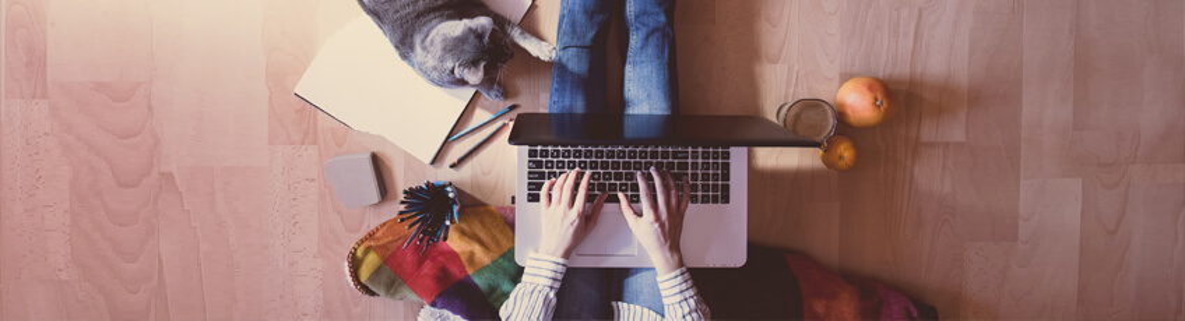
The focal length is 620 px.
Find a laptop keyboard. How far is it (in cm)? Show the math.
Location: (625, 165)
Endpoints: (527, 166), (731, 172)
Apparent size = √((731 − 527)² + (172 − 166)²) = 204 px
Physical size ≈ 28.7 cm
Distance = focal length × physical size ÷ apparent size = 620 × 28.7 ÷ 204 = 87.2 cm
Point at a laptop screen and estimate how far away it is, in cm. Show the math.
Location: (649, 130)
Endpoints: (512, 130), (819, 144)
Apparent size = √((819 − 512)² + (144 − 130)²) = 307 px
Physical size ≈ 39.8 cm
Distance = focal length × physical size ÷ apparent size = 620 × 39.8 ÷ 307 = 80.4 cm
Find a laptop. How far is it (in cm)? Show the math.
Location: (640, 152)
Endpoints: (517, 177), (816, 144)
Apparent size = √((816 − 517)² + (177 − 144)²) = 301 px
Physical size ≈ 42.2 cm
Distance = focal length × physical size ÷ apparent size = 620 × 42.2 ÷ 301 = 86.9 cm
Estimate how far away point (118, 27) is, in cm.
100.8
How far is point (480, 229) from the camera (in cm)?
98.7
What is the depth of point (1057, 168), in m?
1.061
